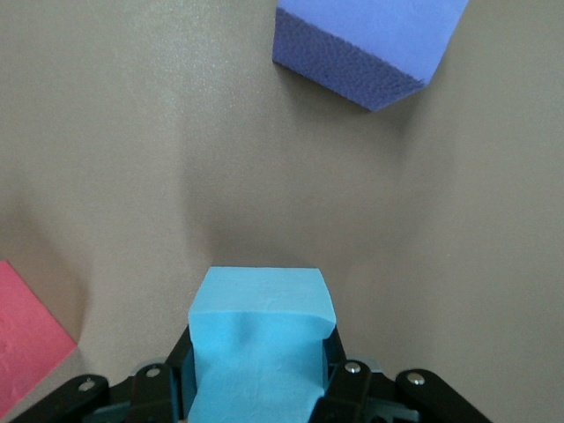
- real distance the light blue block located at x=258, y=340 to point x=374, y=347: 10.2 cm.
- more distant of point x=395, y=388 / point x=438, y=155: Point x=438, y=155.
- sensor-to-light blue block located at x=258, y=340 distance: 12.7 cm.
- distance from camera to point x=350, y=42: 11.9 cm.
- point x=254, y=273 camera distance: 17.3 cm.
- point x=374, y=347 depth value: 20.1 cm.
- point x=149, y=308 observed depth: 18.9 cm.
